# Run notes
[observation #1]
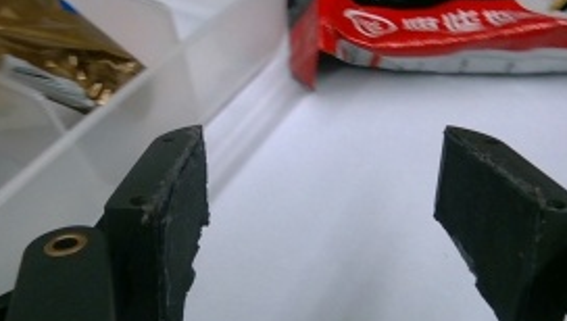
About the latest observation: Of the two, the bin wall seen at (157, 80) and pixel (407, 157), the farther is pixel (407, 157).
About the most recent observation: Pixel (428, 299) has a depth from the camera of 156 mm.
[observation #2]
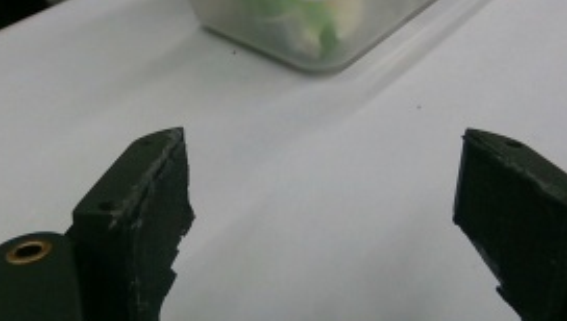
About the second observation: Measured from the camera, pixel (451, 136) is 208 mm away.
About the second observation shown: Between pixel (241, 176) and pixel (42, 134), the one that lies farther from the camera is pixel (42, 134).
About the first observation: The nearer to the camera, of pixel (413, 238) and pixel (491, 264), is pixel (491, 264).
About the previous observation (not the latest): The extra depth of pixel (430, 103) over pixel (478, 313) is 64 mm.
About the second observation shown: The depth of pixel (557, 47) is 241 mm.
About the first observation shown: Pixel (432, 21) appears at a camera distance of 225 mm.
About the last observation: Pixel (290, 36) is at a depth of 235 mm.
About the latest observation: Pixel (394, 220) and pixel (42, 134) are 201 mm apart.
